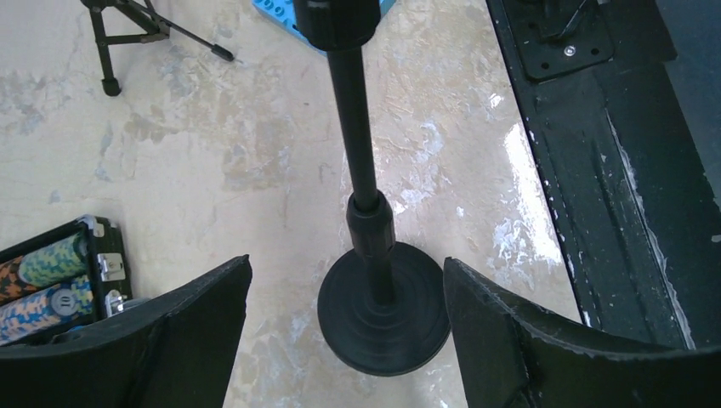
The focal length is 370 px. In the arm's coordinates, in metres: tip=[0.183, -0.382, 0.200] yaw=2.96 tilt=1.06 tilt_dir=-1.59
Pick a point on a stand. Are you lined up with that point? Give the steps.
Stand: pixel (156, 25)
Where the gripper would land if lowered vertically: (410, 272)
Offset right in the picture ≈ -0.272 m
Offset up in the picture ≈ 0.267 m
Picture right, in the arm's axes = (cos(yaw), sin(yaw)) = (cos(2.96), sin(2.96)) = (-0.984, 0.181)
Picture up, in the arm's axes = (-sin(yaw), cos(yaw)) = (-0.181, -0.984)
Move = offset right · picture right + offset up · picture up = -0.272 · (-0.984, 0.181) + 0.267 · (-0.181, -0.984) = (0.219, -0.312) m
New position = tip + move = (0.183, -0.382) + (0.219, -0.312) = (0.402, -0.694) m
Distance to move = √(0.219² + (-0.312)²) = 0.381 m
Lined up (within 0.02 m)? 0.381 ≥ 0.02, so no
